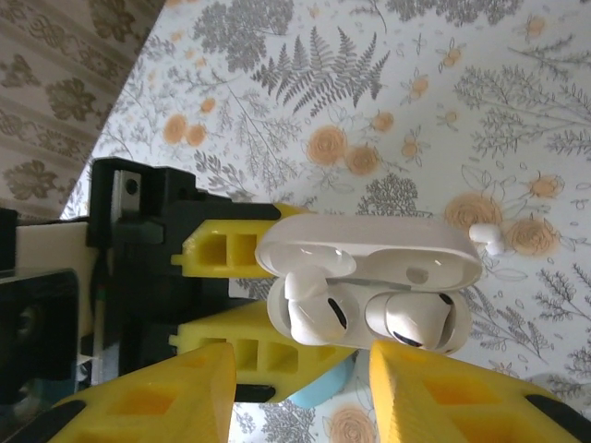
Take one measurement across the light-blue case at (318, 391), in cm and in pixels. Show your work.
Real size ~ 5.6 cm
Edges: (297, 406), (354, 367)
Size in the image = sqrt((354 - 297)**2 + (406 - 367)**2) = 69 px
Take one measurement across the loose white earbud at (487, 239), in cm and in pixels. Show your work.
Real size ~ 2.0 cm
Edges: (487, 224), (487, 251)
Size in the image = 251 - 224 = 27 px
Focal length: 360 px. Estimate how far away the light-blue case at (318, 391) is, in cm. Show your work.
Distance = focal length * real size / size in the image = 360 * 5.6 / 69 = 29.2 cm
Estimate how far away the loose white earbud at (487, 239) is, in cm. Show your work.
Distance = focal length * real size / size in the image = 360 * 2.0 / 27 = 26.7 cm
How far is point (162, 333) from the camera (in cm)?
12.2
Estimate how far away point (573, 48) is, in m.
0.270
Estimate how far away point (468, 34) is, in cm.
30.9
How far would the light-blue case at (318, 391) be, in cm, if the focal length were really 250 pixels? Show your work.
Distance = focal length * real size / size in the image = 250 * 5.6 / 69 = 20.3 cm
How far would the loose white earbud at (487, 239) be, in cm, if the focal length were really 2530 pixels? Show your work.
Distance = focal length * real size / size in the image = 2530 * 2.0 / 27 = 187.4 cm
